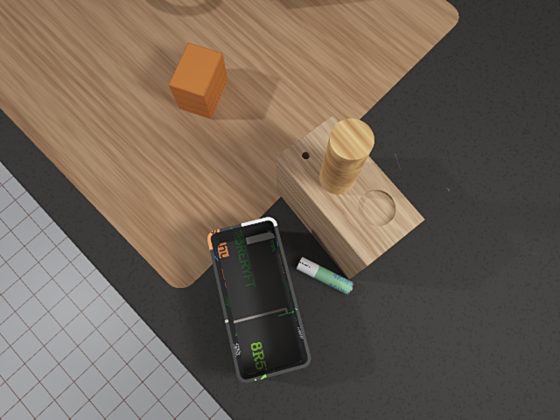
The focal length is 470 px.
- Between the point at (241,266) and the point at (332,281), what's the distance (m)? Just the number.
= 0.071
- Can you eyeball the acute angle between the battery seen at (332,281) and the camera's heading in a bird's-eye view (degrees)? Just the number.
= 64
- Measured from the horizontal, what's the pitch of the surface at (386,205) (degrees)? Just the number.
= 0
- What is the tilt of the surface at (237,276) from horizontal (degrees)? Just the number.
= 0
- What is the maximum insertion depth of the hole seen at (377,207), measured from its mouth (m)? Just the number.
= 0.003
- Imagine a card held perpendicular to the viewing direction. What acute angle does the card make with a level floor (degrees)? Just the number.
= 15
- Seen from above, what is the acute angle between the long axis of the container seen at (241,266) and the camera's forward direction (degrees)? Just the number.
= 15
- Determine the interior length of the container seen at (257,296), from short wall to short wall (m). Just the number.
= 0.100
